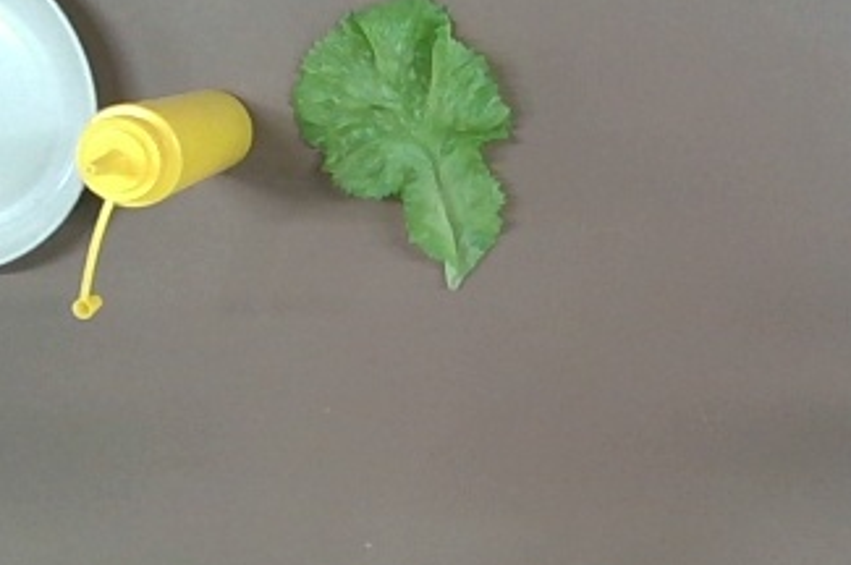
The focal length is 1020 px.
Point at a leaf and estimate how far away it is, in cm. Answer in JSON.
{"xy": [396, 100], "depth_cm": 58.0}
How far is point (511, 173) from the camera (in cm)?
60.7
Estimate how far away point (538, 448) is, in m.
0.646
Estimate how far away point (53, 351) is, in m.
0.629
